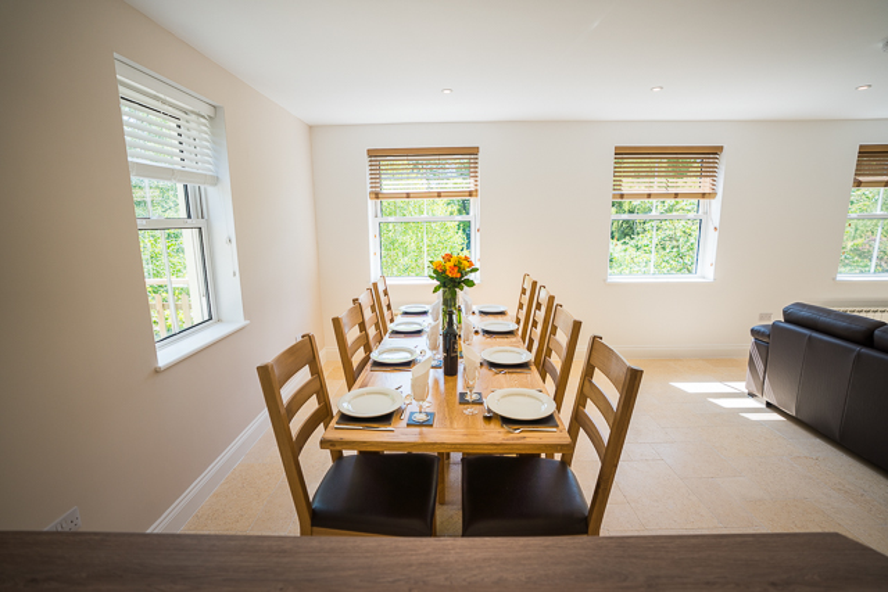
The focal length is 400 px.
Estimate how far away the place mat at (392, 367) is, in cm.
191.6
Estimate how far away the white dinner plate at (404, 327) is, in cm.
249.8
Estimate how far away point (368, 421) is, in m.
1.41
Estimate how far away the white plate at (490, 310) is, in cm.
293.3
